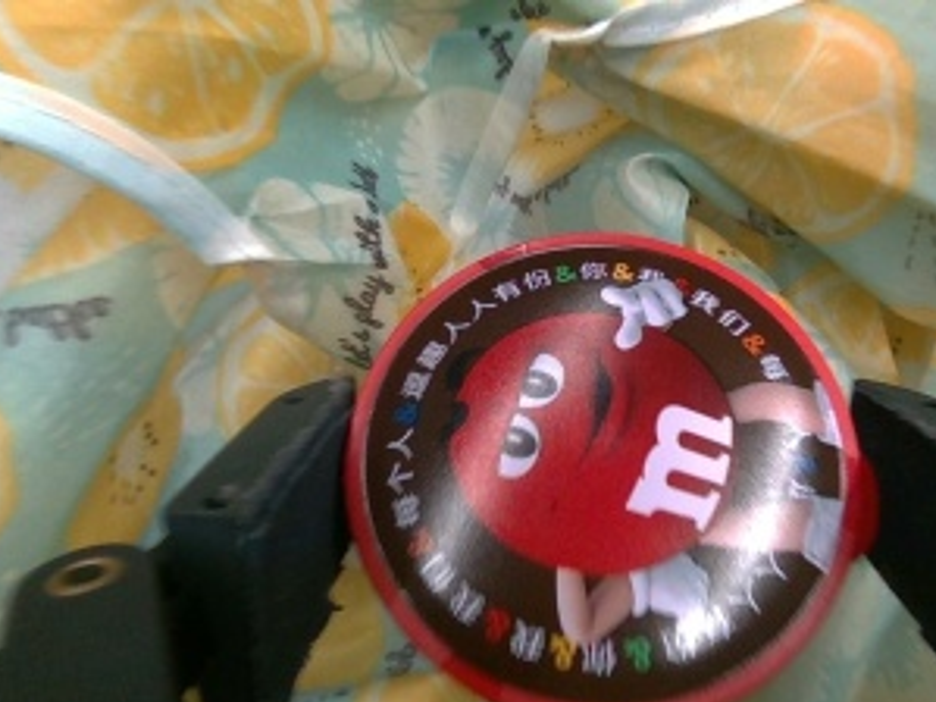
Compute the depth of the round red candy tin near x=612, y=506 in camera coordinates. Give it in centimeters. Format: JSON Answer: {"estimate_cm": 7.4}
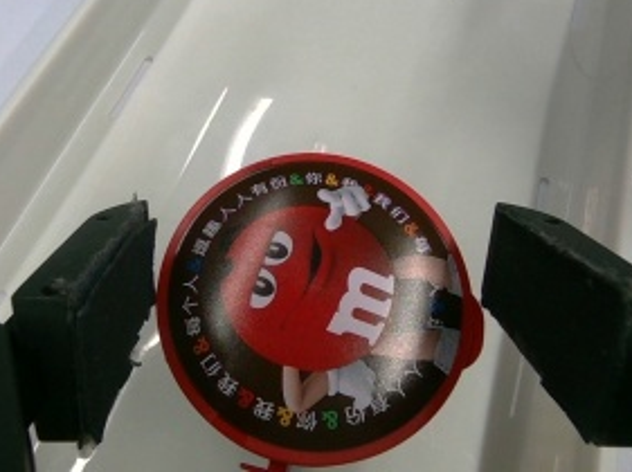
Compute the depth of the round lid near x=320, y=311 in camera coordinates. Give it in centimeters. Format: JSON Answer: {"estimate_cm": 9.6}
